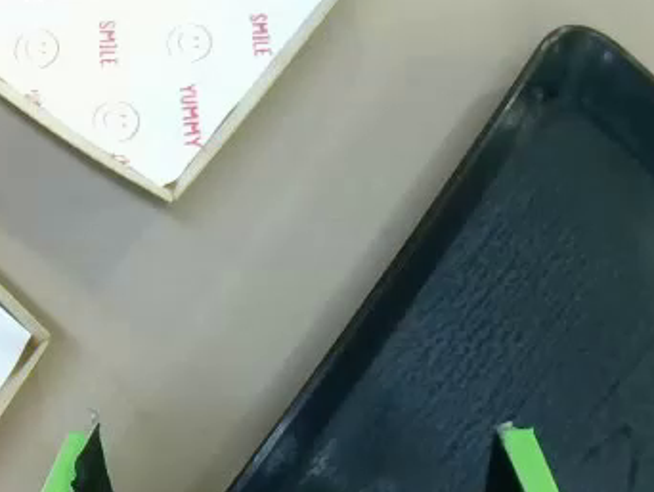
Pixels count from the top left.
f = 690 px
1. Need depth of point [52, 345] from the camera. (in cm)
23.6 cm
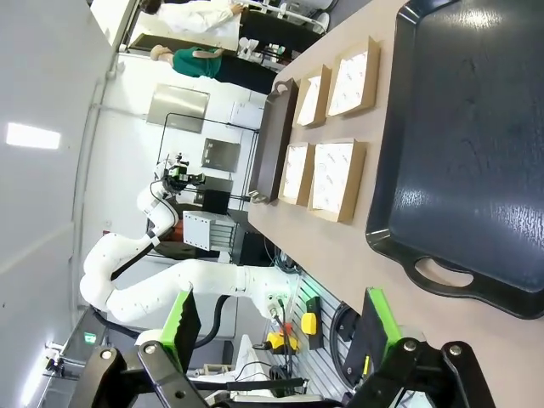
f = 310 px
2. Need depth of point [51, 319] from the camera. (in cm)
297.0 cm
